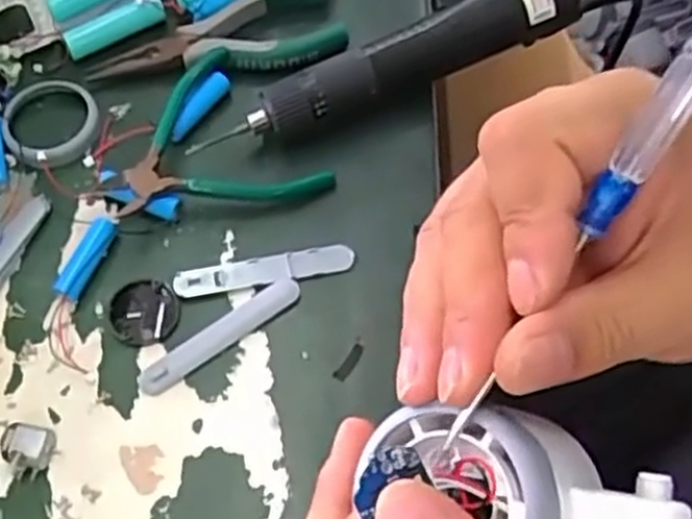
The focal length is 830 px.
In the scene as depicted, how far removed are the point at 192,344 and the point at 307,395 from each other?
2.55 inches

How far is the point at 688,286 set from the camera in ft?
0.746

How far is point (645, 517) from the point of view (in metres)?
0.218

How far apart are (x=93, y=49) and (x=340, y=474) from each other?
0.367m

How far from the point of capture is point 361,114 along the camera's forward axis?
478 millimetres

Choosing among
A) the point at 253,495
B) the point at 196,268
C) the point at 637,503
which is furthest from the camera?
the point at 196,268

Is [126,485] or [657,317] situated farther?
[126,485]

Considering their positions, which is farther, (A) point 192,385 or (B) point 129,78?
(B) point 129,78

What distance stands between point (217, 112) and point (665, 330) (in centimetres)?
33.5

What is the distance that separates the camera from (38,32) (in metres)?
0.523

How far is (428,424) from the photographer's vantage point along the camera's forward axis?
239mm

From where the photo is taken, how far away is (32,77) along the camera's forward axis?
1.661ft

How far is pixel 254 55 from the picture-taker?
1.647 ft

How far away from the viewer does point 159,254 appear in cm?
45.3

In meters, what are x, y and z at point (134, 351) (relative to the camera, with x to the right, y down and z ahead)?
(-0.110, 0.048, 0.421)

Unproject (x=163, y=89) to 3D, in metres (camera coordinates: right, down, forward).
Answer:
(-0.113, -0.105, 0.506)

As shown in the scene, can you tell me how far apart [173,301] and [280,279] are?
0.058m

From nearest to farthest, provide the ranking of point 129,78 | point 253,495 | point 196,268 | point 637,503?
point 637,503, point 253,495, point 196,268, point 129,78

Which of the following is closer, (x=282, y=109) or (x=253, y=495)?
(x=253, y=495)

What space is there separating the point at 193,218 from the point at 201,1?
0.491ft

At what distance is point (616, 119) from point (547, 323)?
5.4cm

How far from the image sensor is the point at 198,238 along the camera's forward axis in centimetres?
45.8

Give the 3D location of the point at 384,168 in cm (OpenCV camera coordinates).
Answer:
(2.1, -5.3, 48.9)
